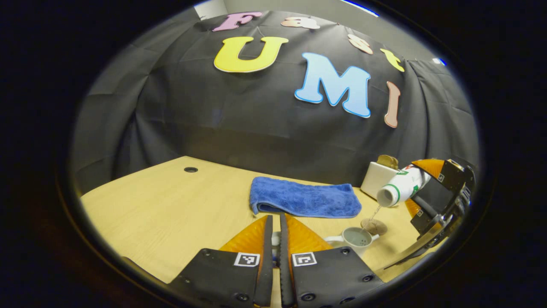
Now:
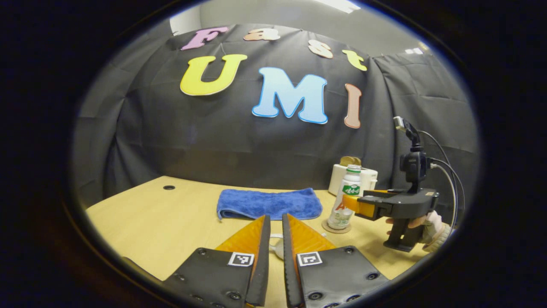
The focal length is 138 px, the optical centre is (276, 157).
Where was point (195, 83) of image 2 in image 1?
[231, 60]
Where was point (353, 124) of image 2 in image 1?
[391, 123]
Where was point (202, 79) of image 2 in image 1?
[240, 57]
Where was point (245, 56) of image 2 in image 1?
[286, 40]
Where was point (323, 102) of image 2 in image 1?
[367, 95]
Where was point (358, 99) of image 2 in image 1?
[397, 98]
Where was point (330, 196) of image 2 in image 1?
[362, 194]
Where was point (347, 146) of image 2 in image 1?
[384, 144]
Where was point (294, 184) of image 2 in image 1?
[329, 178]
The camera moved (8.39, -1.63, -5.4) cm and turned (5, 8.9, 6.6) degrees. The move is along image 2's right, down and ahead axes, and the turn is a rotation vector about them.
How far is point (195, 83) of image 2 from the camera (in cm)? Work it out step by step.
Same point in image 1: (231, 60)
Lens distortion: too large to triangulate
Depth by eye ~ 56.6 cm
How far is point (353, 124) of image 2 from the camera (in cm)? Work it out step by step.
Same point in image 1: (391, 123)
Lens distortion: too large to triangulate
Depth by eye ~ 80.1 cm
